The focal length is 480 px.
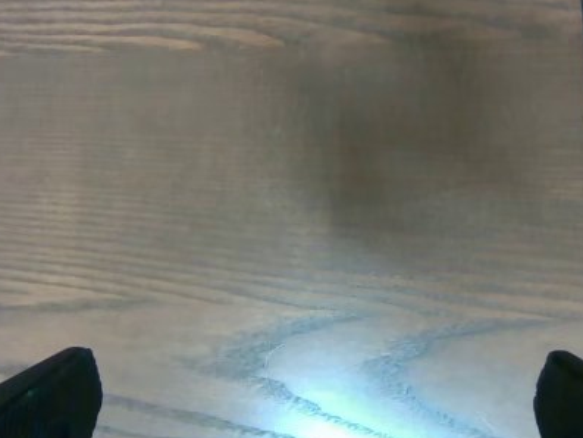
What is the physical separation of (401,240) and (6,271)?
0.277 metres

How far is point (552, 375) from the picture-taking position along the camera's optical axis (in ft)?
0.286

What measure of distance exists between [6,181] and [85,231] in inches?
3.03

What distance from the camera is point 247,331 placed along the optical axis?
1.014 feet

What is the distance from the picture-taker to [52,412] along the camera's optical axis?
84mm

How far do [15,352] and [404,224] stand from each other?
10.97 inches

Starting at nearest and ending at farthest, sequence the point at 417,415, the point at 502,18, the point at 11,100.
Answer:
1. the point at 417,415
2. the point at 502,18
3. the point at 11,100

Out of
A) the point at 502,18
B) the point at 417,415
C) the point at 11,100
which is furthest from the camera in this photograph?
the point at 11,100

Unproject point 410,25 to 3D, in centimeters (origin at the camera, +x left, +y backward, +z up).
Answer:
(-8.1, -31.6, 13.1)

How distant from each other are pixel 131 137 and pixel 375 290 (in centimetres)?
20.0

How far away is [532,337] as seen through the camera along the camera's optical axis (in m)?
0.277

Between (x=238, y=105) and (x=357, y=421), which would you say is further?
(x=238, y=105)

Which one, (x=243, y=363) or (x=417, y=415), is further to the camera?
(x=243, y=363)

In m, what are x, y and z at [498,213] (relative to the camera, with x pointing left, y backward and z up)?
(-0.129, -0.289, 0.003)

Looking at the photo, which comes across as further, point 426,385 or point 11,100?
point 11,100

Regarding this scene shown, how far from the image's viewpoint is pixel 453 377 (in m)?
0.282

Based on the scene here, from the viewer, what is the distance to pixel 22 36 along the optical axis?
0.372 meters

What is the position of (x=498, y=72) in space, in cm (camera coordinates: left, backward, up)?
(-13.5, -30.1, 9.5)

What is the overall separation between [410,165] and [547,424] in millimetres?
228

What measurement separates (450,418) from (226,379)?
0.138 meters

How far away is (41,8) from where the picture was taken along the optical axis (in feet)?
1.222

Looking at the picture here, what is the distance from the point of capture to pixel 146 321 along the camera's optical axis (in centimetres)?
32.3

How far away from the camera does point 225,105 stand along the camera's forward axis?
333 millimetres
